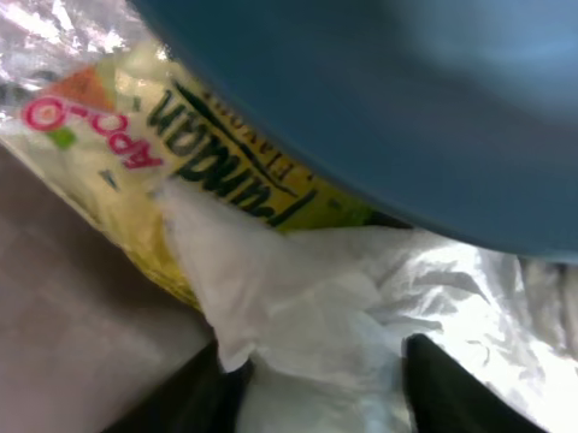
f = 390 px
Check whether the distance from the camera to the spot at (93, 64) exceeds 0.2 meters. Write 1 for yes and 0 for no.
0
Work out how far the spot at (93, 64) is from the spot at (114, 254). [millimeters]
That's roughly 48 millimeters.
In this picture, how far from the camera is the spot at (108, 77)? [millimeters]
Around 86 millimeters.
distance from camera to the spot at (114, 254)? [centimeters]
10.8 centimeters from the camera.
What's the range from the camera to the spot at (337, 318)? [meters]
It's 0.087 meters away.
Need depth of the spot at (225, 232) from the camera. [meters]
Maybe 0.087 meters.
